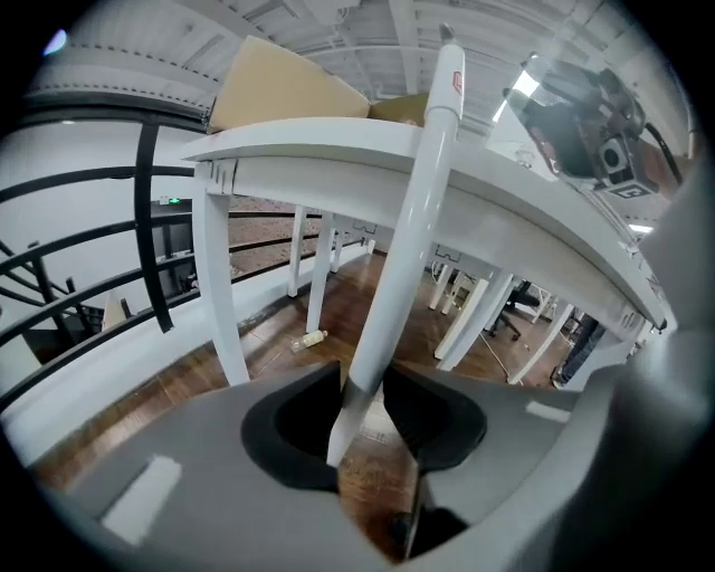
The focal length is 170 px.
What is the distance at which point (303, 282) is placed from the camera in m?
1.39

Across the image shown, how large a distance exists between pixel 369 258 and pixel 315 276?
194.3 centimetres

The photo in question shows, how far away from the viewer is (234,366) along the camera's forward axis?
0.37 meters

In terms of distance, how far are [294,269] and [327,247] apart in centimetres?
50.0

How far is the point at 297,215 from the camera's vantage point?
3.059 feet

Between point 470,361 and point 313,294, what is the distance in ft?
3.81

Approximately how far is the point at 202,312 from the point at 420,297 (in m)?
1.85

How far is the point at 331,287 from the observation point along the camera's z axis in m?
1.49

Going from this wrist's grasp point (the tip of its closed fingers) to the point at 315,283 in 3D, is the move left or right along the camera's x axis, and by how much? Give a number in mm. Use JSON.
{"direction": "left", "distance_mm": 221}

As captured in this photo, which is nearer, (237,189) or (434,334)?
(237,189)

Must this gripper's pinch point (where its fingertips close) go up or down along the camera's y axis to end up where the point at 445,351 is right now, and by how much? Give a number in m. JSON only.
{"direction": "down", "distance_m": 0.379}

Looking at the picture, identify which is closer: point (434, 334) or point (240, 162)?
point (240, 162)

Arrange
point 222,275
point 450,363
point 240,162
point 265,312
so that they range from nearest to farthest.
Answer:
point 240,162
point 222,275
point 450,363
point 265,312

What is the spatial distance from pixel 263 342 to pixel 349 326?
52.4cm

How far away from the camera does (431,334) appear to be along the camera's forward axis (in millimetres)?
1217

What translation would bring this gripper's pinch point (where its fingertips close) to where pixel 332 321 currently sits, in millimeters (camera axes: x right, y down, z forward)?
(-182, 202, 972)

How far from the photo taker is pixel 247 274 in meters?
0.94

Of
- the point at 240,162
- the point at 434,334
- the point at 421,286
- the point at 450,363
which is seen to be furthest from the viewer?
the point at 421,286

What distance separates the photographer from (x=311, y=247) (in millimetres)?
1598

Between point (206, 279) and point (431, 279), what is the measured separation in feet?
8.78

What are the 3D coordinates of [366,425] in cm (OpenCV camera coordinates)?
(3.3, 58.2, 56.6)

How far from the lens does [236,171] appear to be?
0.534ft

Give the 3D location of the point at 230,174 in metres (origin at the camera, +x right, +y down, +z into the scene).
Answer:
(-0.164, -0.138, 0.163)

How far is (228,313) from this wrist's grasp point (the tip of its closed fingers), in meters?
0.35

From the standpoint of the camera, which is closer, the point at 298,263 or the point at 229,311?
the point at 229,311

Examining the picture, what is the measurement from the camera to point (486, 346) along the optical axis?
1209 millimetres

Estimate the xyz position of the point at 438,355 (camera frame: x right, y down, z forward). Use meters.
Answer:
(0.510, 0.472, 0.973)
